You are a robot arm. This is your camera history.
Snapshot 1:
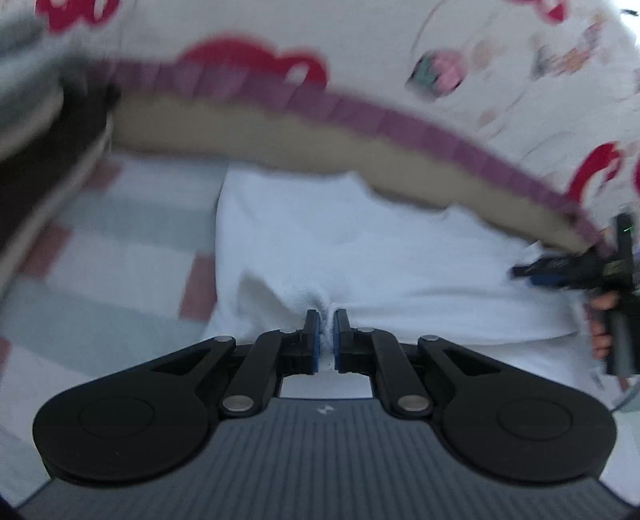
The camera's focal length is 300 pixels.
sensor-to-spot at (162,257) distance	212mm
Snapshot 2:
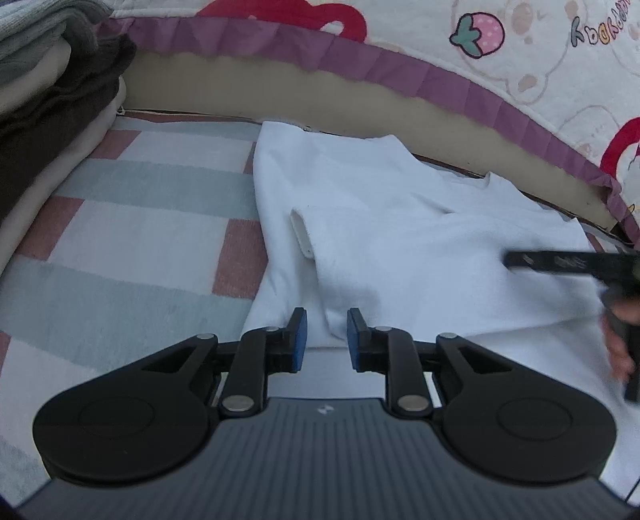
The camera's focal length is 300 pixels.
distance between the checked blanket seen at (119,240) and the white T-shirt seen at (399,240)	208mm
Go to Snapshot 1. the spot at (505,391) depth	61mm
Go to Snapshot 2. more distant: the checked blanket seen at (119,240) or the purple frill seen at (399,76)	the purple frill
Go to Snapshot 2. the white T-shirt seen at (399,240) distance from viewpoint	211mm
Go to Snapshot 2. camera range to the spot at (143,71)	275mm
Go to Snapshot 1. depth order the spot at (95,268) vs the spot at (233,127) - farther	the spot at (233,127)
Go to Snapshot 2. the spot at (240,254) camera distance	208mm
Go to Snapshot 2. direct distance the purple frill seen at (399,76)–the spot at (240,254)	276mm
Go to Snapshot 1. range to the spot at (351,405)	64mm
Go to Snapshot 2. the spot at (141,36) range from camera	238mm
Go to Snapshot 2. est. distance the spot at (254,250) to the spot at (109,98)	235mm
